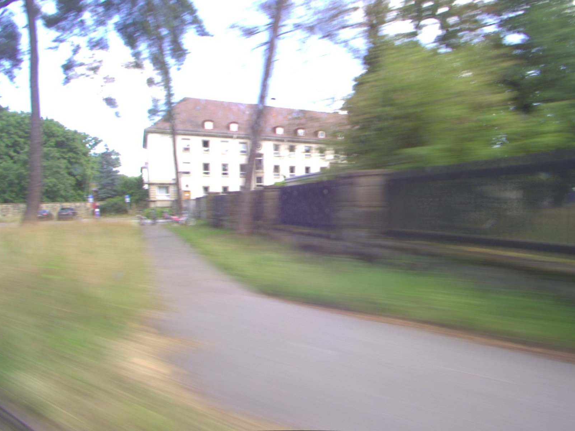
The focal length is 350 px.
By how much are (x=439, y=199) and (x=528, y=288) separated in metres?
2.02

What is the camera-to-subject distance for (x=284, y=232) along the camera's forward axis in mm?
11824

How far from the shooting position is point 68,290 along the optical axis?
420cm

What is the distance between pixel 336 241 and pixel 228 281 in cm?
317

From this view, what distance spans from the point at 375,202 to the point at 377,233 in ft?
2.13

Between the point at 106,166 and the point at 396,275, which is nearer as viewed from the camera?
the point at 396,275

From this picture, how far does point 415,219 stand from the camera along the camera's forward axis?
21.4ft

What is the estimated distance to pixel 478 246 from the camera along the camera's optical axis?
5.31 m

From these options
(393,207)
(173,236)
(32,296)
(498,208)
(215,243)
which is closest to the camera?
(32,296)

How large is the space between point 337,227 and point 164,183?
4887cm

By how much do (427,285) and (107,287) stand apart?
424 centimetres

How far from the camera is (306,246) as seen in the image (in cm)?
1025

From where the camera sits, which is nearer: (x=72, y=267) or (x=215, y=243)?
(x=72, y=267)

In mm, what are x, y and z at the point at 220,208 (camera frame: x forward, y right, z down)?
(22282, -4172, -445)

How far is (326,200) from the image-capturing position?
9681mm

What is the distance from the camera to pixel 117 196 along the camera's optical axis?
54.8m

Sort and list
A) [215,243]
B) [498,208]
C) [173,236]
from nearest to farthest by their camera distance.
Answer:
1. [498,208]
2. [215,243]
3. [173,236]

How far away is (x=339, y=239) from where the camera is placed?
859cm

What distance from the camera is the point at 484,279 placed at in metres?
4.92

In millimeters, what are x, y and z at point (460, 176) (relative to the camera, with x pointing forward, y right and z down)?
(5606, 2779, -598)

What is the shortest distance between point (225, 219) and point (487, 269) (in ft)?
53.5

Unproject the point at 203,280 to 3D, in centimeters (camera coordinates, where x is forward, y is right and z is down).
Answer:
(676, -160, 120)

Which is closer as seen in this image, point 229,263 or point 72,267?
point 72,267
